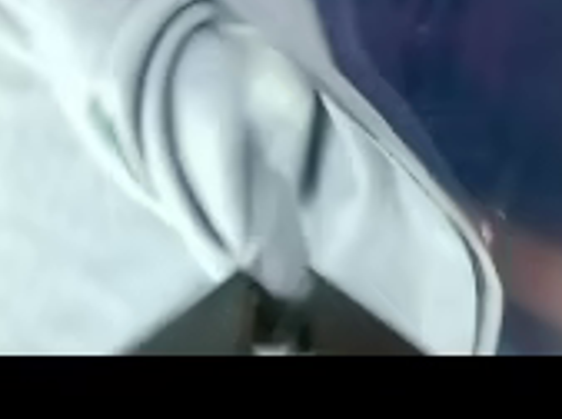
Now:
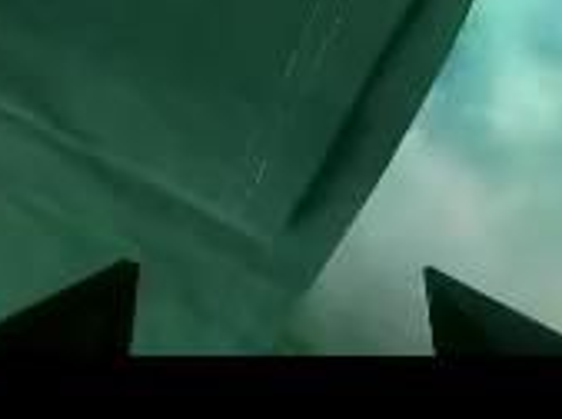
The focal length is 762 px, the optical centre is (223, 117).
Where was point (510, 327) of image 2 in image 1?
on the gripper
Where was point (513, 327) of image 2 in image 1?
on the gripper
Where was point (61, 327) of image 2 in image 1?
on the gripper
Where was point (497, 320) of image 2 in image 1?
on the gripper
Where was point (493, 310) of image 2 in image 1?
on the gripper
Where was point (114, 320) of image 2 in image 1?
on the gripper
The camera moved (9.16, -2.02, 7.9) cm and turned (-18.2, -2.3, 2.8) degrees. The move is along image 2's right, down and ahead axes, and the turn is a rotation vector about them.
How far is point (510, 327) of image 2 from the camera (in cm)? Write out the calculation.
Match in image 1: it moves with the camera, so can't triangulate
Depth ≈ 14.9 cm
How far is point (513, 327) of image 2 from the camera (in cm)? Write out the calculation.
Match in image 1: it moves with the camera, so can't triangulate
Depth ≈ 14.9 cm
